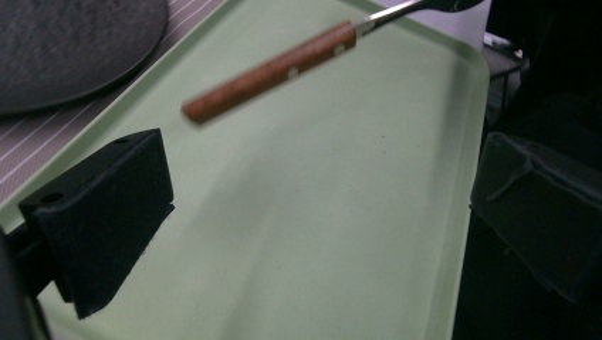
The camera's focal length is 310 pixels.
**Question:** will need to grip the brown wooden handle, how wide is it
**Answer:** 11 mm.

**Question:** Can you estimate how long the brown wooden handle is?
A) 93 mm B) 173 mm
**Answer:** A) 93 mm

